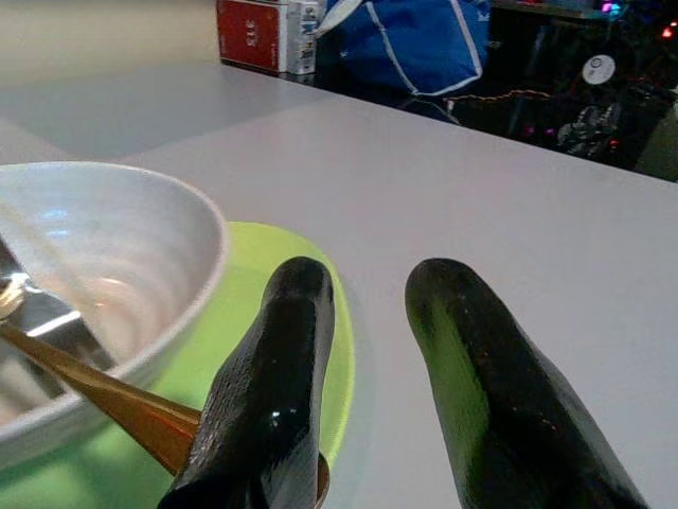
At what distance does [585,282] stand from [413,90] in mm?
532

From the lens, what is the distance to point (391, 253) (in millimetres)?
289

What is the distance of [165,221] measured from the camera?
0.700 feet

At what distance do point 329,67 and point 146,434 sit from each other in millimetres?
789

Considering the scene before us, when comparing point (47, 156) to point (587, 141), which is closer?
point (47, 156)

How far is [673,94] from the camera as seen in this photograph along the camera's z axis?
849mm

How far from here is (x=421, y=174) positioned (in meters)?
0.410

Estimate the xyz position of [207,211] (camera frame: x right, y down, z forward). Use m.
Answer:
(-0.062, -0.019, 0.203)

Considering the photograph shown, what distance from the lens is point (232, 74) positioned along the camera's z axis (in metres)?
0.726

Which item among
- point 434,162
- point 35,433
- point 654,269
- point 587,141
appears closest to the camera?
point 35,433

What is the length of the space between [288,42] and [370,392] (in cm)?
72.1

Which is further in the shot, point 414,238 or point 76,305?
point 414,238

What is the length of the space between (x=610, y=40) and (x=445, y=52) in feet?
1.069

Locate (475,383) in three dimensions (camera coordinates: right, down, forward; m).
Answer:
(0.021, 0.020, 0.065)

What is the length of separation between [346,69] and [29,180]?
26.10 inches

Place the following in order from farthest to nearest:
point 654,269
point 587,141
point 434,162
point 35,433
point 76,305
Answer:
point 587,141 → point 434,162 → point 654,269 → point 76,305 → point 35,433

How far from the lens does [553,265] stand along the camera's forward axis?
0.296m

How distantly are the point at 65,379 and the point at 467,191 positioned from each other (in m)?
0.343

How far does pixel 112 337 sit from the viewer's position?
18.4cm

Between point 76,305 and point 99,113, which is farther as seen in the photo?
point 99,113

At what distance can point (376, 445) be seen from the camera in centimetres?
17.0

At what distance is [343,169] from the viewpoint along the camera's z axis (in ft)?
1.329

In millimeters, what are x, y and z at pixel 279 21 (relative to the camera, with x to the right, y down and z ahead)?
(-100, -398, 738)
